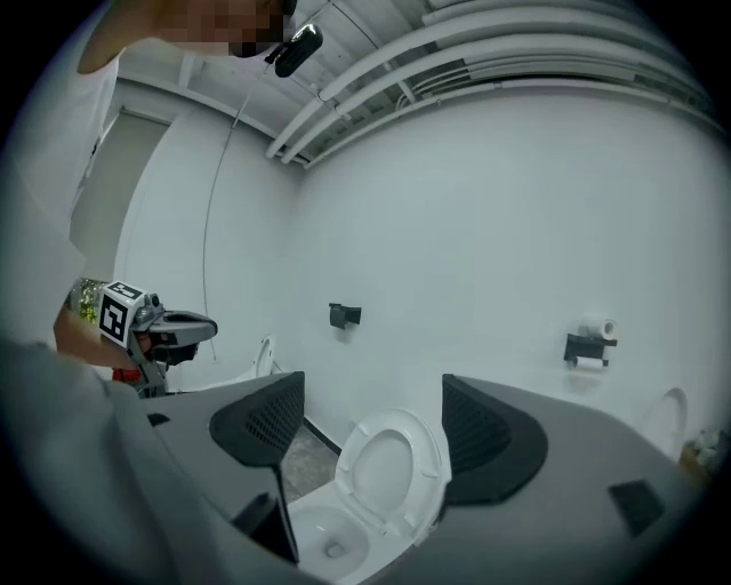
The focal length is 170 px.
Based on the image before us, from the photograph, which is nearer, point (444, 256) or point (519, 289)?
point (519, 289)

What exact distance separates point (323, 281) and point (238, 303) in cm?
94.4

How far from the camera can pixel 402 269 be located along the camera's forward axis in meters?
0.868

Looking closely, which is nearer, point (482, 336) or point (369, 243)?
point (482, 336)

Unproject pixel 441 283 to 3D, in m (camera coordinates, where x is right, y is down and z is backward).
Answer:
(0.334, -0.031, -0.733)

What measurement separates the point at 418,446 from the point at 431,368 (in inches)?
14.42

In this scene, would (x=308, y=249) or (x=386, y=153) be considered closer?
(x=386, y=153)

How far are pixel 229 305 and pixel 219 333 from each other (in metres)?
0.275

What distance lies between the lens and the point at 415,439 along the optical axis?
40.2cm

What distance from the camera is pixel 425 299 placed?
0.773 metres

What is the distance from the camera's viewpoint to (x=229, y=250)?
1.337 meters

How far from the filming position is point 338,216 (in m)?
1.256

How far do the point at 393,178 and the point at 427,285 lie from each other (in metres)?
0.724

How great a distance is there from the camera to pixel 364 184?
112.6cm

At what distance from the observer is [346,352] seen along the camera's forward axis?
3.395ft

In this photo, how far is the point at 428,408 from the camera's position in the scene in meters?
0.679

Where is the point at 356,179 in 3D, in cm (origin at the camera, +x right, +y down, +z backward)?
(-7.6, -85.4, -118.8)

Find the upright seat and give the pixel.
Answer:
(388, 467)
